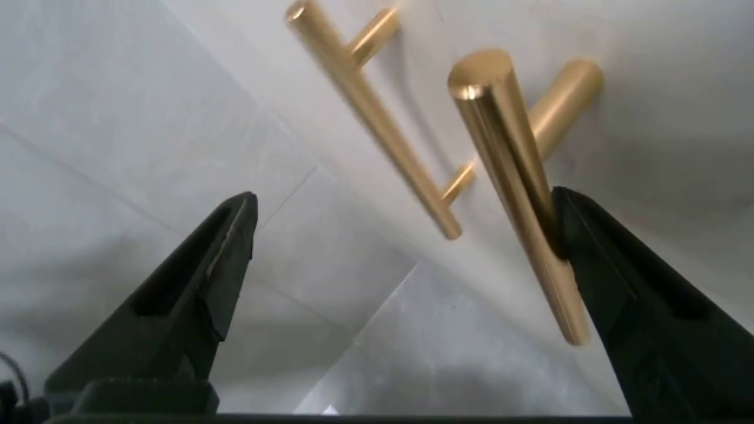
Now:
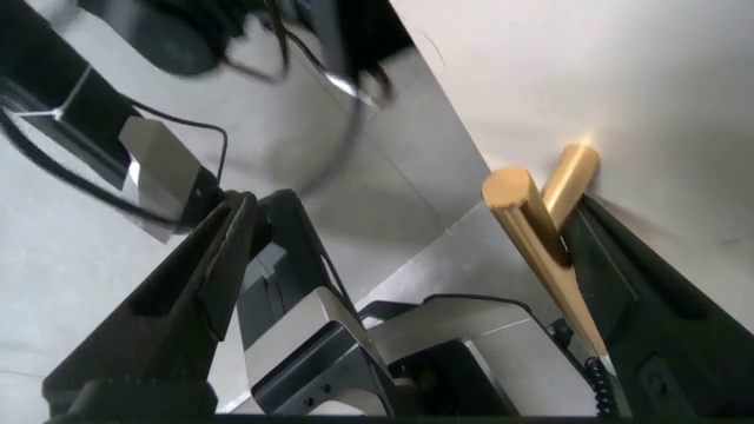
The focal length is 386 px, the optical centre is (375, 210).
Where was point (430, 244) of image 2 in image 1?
[338, 360]
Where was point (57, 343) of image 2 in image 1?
out of view
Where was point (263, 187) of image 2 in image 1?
hidden
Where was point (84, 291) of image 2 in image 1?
out of view
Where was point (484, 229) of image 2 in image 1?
[390, 334]
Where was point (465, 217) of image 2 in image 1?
[370, 323]
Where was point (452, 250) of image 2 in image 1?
[362, 362]
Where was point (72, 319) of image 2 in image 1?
out of view
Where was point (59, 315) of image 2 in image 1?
out of view
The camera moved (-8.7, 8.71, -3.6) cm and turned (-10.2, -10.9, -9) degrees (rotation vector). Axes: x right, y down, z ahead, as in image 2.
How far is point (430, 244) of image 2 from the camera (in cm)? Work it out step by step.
Same point in image 1: (338, 360)
Lens distortion: small
With the camera's turn undone = (338, 360) rotated by (10.2, 10.9, 9) degrees = (395, 283)
Disparity in y = 283 - 244 = 39 px
Pixels from centre = 283 - 210 = 73 px
Depth = (focal length * move down - pixels from centre * move ahead) / disparity = (386 * 8.71 - 73 * (-3.6)) / 39 = (3362.06 - (-262.8)) / 39 = 3624.86 / 39 = 92.9 cm
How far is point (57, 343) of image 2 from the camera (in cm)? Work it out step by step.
Same point in image 1: out of view, so can't triangulate
Depth by eye: about 62.1 cm
